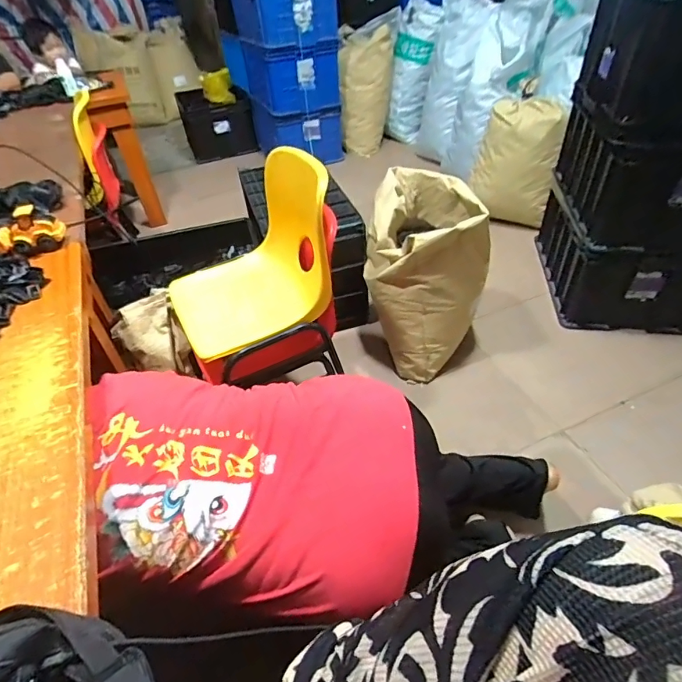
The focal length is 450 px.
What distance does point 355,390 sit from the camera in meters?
0.751

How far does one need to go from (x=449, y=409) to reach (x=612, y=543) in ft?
4.315

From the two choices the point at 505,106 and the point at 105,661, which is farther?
the point at 505,106

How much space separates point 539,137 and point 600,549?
201.6cm

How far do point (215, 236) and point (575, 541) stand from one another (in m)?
1.680

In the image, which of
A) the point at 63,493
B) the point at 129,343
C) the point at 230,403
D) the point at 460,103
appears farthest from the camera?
the point at 460,103

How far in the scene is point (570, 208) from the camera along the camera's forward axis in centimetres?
161.4

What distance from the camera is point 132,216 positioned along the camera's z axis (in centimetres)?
245.4

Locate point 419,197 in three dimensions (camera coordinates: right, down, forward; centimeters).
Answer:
(24.4, -44.3, 140.6)

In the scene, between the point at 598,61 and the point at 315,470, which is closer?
the point at 315,470

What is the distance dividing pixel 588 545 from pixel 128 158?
8.016ft

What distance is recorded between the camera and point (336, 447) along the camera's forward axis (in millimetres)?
675

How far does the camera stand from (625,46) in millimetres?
1125

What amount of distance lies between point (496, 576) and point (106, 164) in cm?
190.1

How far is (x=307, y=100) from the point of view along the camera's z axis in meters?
2.614

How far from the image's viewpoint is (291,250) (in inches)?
46.40

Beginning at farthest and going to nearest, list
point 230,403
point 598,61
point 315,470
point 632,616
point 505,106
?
1. point 505,106
2. point 598,61
3. point 230,403
4. point 315,470
5. point 632,616

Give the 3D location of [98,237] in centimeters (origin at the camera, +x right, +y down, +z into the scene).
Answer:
(-89.0, -38.0, 166.8)

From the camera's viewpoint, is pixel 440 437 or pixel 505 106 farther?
pixel 505 106

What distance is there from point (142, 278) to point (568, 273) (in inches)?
60.34

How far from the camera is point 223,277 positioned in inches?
47.54

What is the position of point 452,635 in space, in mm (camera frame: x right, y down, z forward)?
(46, 123, 190)

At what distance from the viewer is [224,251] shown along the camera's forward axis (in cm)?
170.0
